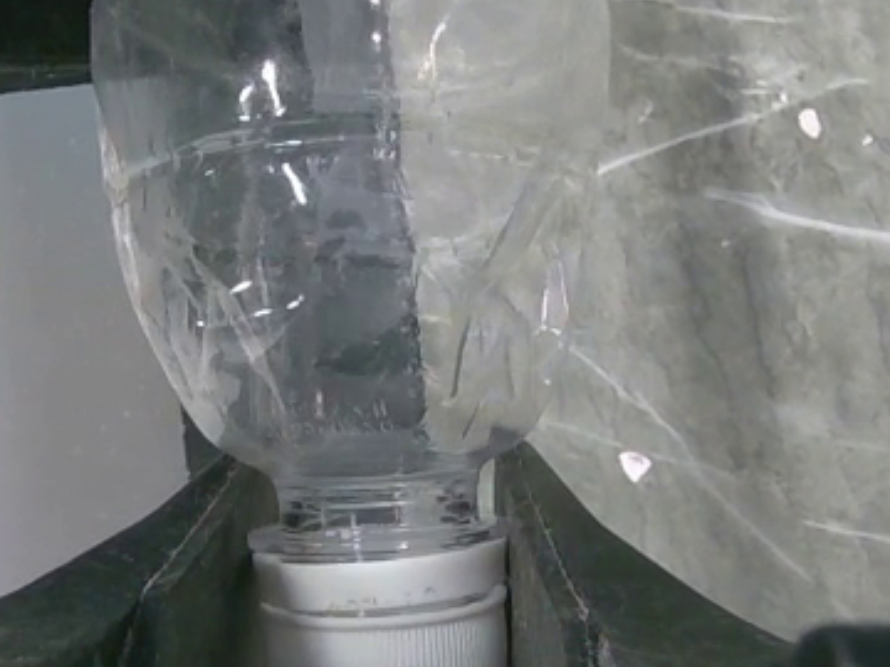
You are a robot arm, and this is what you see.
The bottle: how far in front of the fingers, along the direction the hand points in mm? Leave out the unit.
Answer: 7
